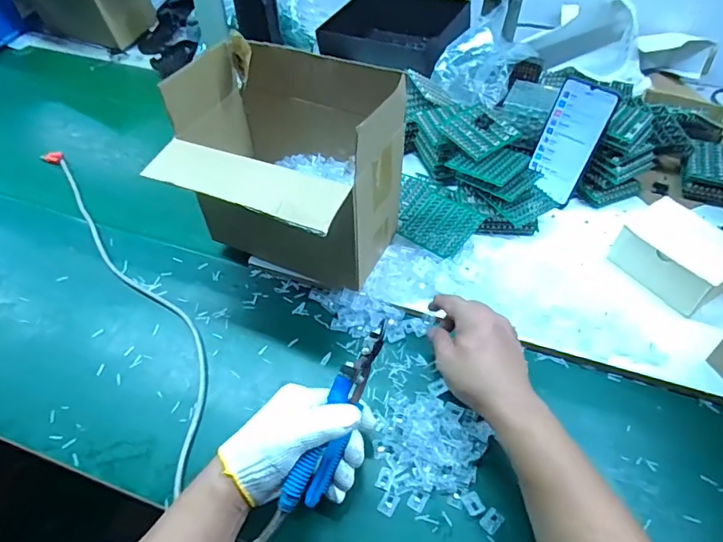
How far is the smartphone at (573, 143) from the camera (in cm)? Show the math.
Edges: (597, 85), (546, 194)
Physical size parallel to the image plane ≈ 16.5 cm
Size in the image = √((597 − 546)² + (194 − 85)²) = 120 px
Focal length ≈ 500 px
Distance = focal length × physical size ÷ size in the image = 500 × 16.5 ÷ 120 = 68.8 cm
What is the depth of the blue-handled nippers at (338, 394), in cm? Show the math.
Edges: (384, 321), (289, 512)
Physical size parallel to the image plane ≈ 20.1 cm
Size in the image = √((384 − 289)² + (512 − 321)²) = 213 px
Distance = focal length × physical size ÷ size in the image = 500 × 20.1 ÷ 213 = 47.2 cm
